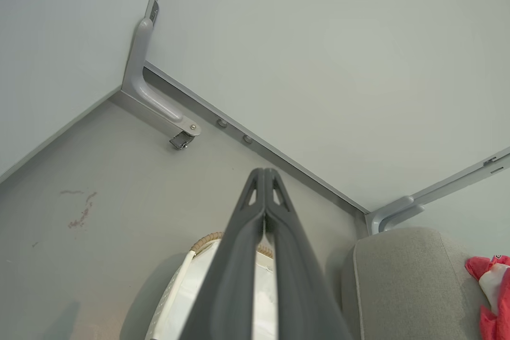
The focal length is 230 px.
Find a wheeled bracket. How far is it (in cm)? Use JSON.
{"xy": [401, 209], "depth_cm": 83.6}
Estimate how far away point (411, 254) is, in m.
0.514
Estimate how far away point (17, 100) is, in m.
0.266
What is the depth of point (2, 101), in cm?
24.5
